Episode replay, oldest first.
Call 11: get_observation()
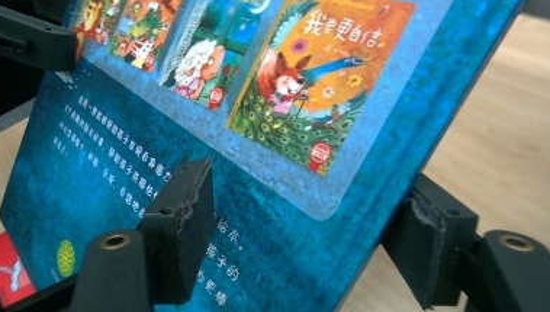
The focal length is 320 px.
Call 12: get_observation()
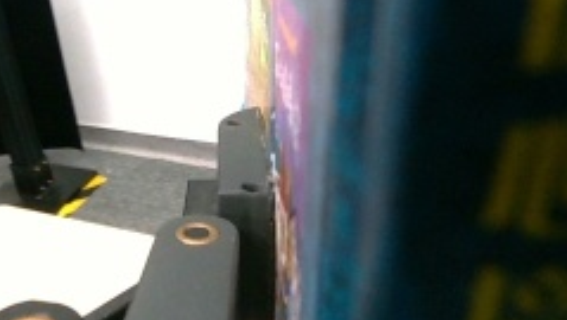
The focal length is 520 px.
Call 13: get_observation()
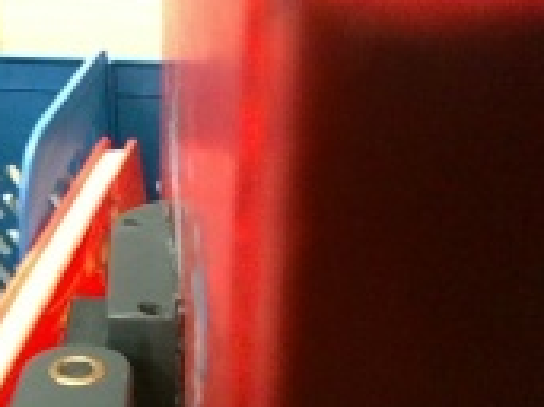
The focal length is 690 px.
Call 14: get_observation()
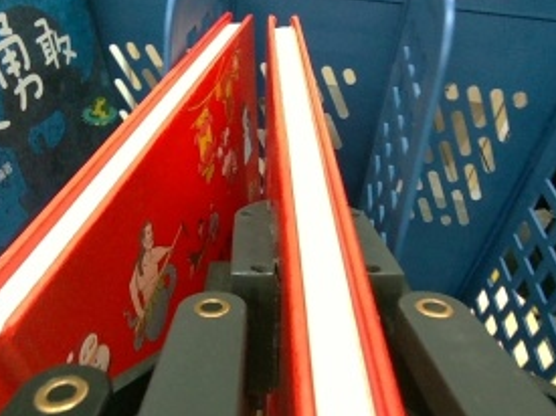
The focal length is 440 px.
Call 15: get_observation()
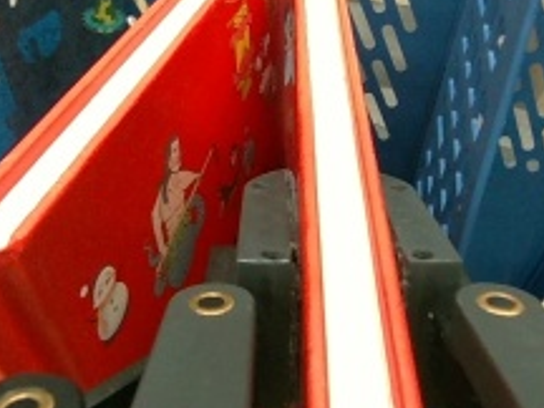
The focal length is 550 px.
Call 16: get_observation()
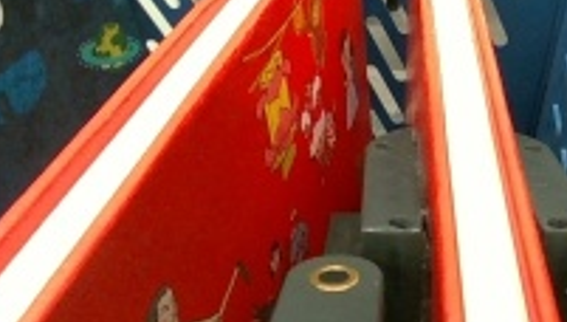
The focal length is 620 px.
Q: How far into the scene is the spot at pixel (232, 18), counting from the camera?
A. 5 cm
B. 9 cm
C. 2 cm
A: B.
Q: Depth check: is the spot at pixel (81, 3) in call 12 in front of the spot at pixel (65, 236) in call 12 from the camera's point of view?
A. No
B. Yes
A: A.
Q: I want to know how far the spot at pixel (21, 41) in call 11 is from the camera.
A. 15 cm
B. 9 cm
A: A.
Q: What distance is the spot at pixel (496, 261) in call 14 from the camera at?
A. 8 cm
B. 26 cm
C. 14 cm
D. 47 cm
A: B.
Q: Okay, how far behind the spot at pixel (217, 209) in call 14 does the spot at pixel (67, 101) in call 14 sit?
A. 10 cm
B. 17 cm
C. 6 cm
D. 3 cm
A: D.
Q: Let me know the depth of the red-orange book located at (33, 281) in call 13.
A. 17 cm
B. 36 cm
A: A.
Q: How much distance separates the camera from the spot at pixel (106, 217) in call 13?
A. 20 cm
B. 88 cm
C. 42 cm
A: A.
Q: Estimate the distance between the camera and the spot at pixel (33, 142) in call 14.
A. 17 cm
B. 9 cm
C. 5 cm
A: A.
